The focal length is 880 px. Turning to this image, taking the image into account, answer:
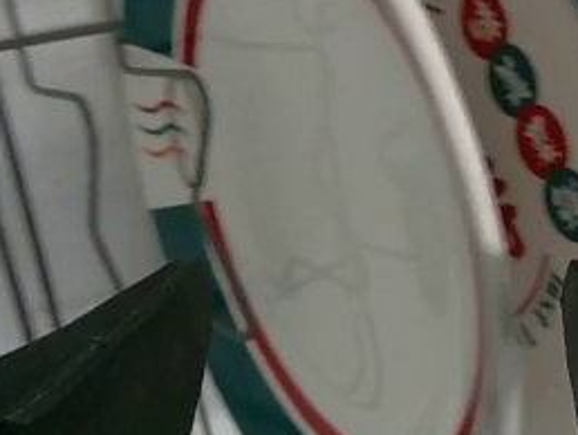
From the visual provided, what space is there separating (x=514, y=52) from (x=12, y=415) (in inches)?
5.78

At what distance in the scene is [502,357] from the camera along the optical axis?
0.15 m

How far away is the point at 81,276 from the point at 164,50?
0.09 metres

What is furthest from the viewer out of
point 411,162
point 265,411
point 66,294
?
point 66,294

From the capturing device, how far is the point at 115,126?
322 millimetres

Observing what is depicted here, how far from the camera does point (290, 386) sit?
27.6 cm

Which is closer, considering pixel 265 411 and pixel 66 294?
pixel 265 411

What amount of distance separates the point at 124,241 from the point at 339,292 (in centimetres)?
12.5

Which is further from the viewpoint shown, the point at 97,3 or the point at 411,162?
the point at 97,3

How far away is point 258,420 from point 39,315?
9.3 cm

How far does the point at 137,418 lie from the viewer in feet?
0.39

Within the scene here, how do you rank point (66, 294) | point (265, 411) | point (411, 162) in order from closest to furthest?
point (411, 162), point (265, 411), point (66, 294)

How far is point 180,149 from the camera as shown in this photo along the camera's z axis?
0.30m

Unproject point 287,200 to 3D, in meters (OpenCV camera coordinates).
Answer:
(0.000, -0.005, 0.242)

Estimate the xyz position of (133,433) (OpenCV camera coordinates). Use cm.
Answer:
(-1.9, 2.7, 11.6)

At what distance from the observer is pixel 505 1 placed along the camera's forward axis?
19.3 cm

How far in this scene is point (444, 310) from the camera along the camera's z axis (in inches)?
7.15

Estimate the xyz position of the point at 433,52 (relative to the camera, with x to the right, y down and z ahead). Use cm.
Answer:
(2.4, -2.8, 14.6)

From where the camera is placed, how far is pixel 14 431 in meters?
0.09

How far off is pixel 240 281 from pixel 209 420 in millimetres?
86

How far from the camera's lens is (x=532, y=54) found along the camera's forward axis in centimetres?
19.1

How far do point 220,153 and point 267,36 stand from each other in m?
0.06

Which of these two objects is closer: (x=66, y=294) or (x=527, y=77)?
(x=527, y=77)
